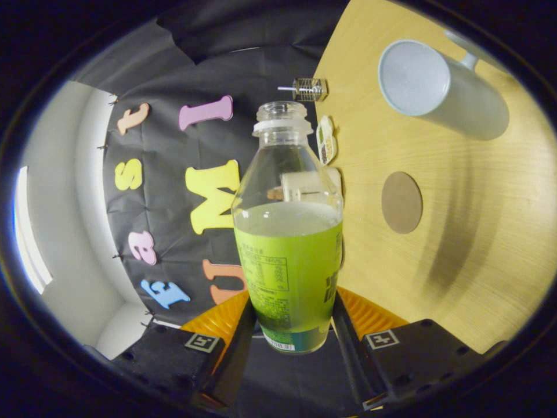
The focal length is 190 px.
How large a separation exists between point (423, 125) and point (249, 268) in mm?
276

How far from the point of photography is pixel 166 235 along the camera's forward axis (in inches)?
33.23

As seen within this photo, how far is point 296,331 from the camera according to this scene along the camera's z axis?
0.10 metres

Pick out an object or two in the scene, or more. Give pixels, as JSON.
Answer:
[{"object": "wood table", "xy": [486, 244]}]

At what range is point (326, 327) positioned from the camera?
11.3cm

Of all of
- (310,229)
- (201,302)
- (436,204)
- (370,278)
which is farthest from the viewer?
(201,302)

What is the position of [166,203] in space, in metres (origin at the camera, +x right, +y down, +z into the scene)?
(-0.554, -0.034, 0.805)

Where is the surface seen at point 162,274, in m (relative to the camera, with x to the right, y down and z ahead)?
(-0.709, 0.439, 0.897)

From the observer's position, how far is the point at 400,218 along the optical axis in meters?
0.28

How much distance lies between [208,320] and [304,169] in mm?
117

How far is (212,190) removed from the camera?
2.597 ft

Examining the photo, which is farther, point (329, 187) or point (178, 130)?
point (178, 130)

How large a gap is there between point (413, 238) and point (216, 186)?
755 mm

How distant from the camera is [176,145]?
2.408 feet

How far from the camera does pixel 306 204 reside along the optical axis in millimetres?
88

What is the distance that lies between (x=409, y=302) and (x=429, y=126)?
1.072 ft

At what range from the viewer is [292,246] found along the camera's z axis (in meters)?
0.09

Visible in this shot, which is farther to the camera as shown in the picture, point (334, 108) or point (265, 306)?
point (334, 108)
